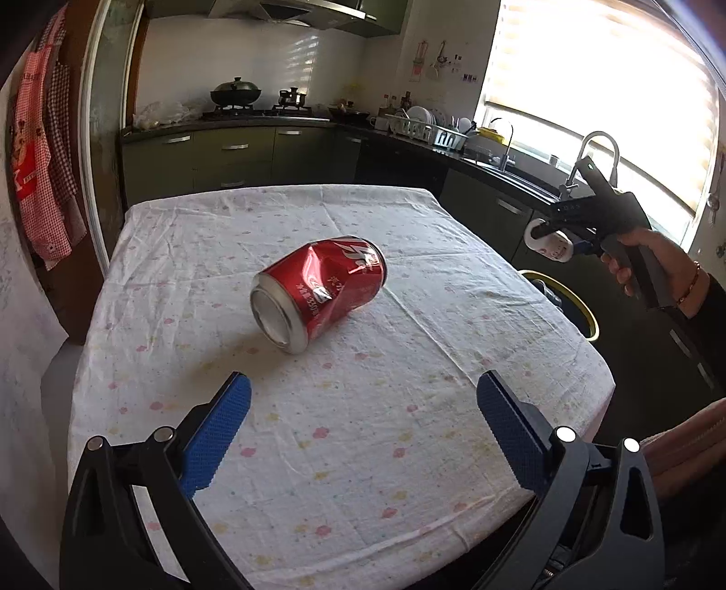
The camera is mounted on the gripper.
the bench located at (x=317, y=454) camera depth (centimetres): 15.5
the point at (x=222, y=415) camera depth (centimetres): 8.2
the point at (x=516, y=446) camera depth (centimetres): 7.0
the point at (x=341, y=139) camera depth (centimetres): 146.5
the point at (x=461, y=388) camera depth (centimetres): 21.6
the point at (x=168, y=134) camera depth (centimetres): 95.0
